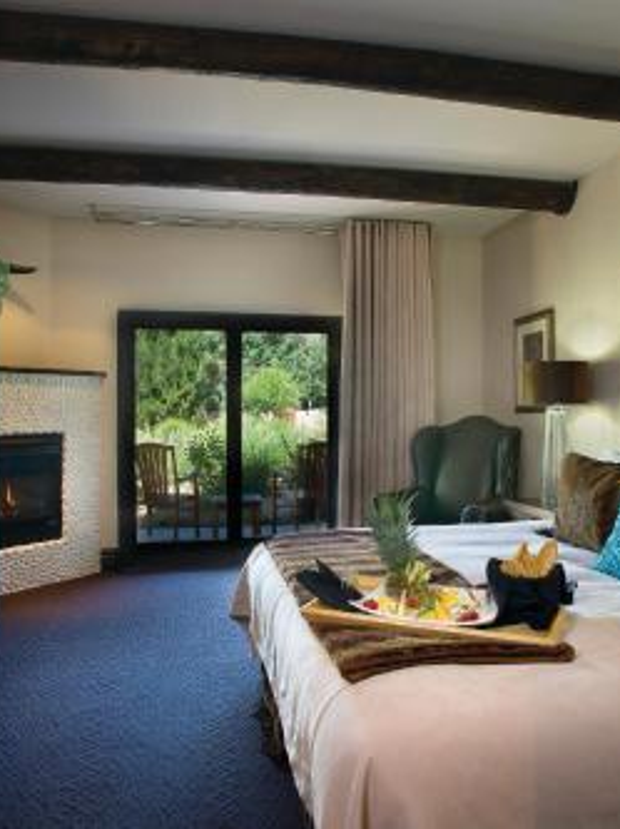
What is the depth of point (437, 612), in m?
1.681
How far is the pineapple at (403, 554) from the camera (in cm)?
172.5
